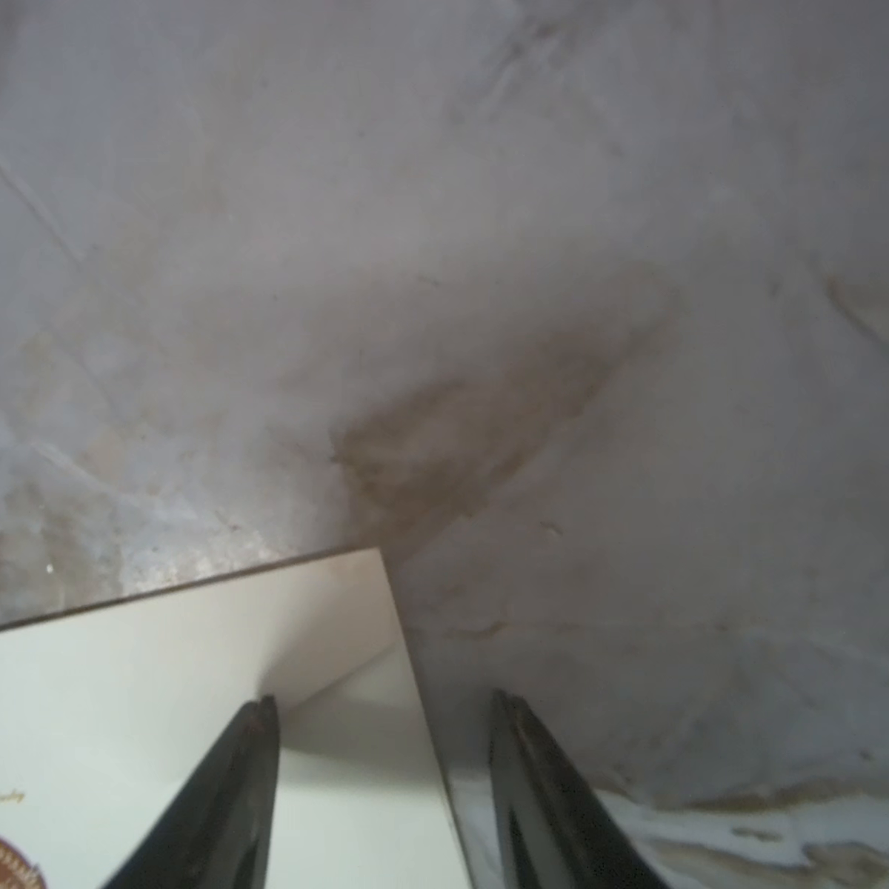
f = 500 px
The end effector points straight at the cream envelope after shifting 7.5 cm left and 1.2 cm down.
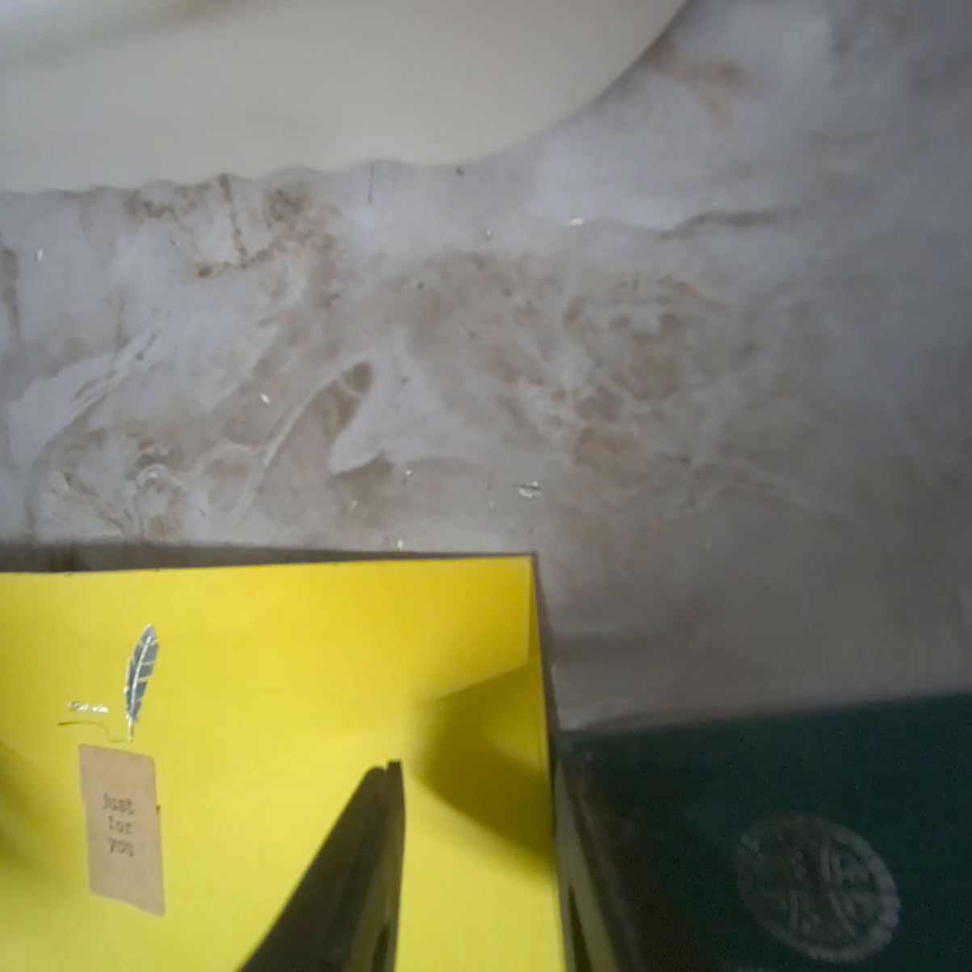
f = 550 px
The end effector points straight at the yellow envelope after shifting 3.1 cm left and 0.7 cm up.
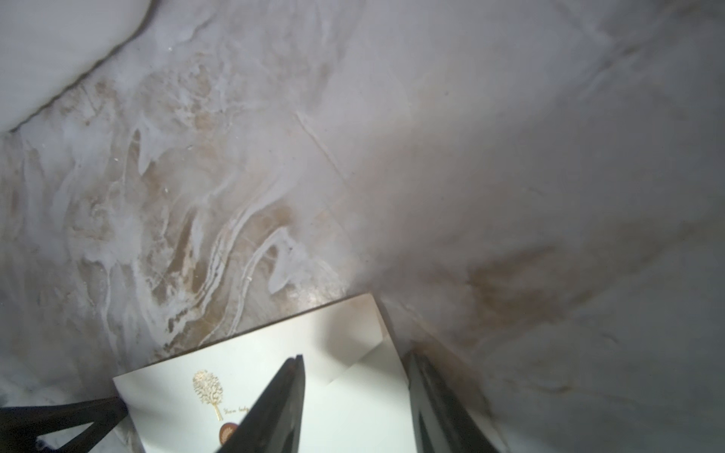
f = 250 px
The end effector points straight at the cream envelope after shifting 8.8 cm left and 5.4 cm down.
